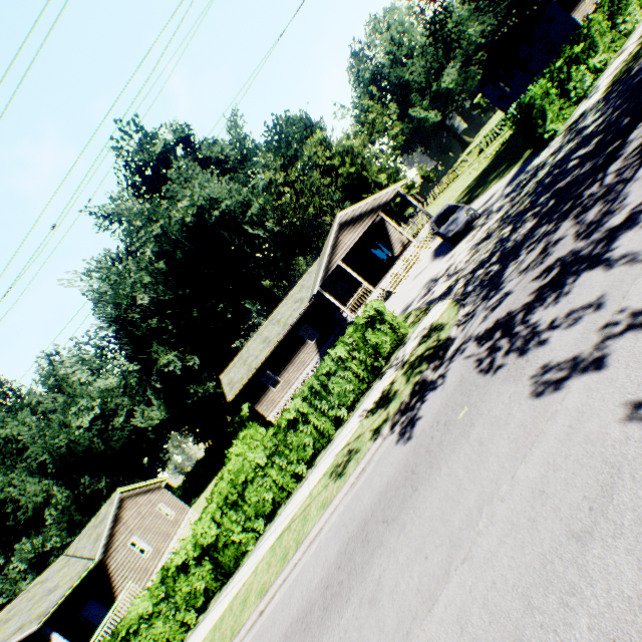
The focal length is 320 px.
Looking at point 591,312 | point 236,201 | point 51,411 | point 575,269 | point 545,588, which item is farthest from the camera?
point 51,411

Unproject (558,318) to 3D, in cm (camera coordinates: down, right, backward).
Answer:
(-5, 447, -605)

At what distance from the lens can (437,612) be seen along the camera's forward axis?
13.6ft

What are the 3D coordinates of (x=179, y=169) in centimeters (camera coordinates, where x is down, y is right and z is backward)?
(-2125, -1984, -4488)

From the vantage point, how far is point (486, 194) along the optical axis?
19.5 meters

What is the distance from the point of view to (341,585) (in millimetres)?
6105

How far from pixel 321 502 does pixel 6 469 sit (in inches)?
2477

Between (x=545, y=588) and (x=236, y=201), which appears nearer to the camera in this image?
(x=545, y=588)

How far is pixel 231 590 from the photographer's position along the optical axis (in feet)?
34.0

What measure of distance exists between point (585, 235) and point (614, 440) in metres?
5.39

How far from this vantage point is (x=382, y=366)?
12.6 metres

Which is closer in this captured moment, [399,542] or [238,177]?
[399,542]

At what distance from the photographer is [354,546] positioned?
6602 mm

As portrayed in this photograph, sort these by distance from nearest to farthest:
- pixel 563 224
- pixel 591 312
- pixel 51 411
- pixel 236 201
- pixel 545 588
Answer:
pixel 545 588 → pixel 591 312 → pixel 563 224 → pixel 236 201 → pixel 51 411

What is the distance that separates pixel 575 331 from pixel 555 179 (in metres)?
8.46

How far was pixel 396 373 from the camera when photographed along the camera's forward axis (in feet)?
36.3

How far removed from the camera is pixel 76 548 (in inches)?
874

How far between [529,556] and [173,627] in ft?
42.5

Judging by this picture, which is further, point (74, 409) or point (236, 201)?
point (74, 409)

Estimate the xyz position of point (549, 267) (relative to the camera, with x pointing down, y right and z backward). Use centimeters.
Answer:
(-126, 537, -755)

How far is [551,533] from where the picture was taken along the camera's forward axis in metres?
3.65

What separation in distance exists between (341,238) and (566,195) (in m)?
15.5

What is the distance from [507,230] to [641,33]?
12.4 meters
